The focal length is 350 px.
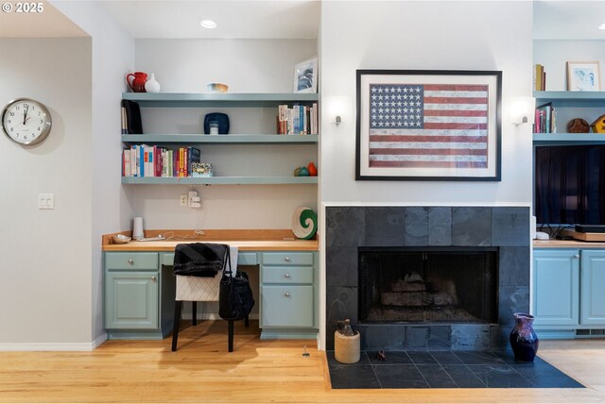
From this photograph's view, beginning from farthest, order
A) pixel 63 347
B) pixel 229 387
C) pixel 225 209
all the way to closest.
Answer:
pixel 225 209 → pixel 63 347 → pixel 229 387

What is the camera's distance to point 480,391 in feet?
7.04

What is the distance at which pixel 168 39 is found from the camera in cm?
343

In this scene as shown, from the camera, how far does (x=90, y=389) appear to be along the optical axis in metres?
2.17

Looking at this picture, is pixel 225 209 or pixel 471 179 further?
pixel 225 209

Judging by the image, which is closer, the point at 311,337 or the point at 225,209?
the point at 311,337

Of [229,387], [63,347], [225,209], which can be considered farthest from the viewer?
[225,209]

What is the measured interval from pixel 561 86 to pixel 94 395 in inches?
182

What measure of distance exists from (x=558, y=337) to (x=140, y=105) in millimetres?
4308

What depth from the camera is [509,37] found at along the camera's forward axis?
2.76m

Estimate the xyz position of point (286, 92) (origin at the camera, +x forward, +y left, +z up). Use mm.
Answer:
(3354, 151, 1057)

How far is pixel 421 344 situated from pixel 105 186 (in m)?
2.88

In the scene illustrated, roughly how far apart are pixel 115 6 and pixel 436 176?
9.69 feet

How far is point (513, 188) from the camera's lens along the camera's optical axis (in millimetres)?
2756

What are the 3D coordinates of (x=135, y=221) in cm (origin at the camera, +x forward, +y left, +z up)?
(328, 158, -18)

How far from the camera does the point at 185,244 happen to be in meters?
2.62

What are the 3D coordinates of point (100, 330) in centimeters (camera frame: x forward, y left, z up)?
(285, 166, -106)

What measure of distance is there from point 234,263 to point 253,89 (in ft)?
5.77

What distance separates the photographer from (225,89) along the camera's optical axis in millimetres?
3193

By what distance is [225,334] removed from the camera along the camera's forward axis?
10.0 ft

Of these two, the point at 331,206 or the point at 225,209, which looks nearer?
the point at 331,206

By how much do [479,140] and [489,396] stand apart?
1813mm

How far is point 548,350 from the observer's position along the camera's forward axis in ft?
8.98
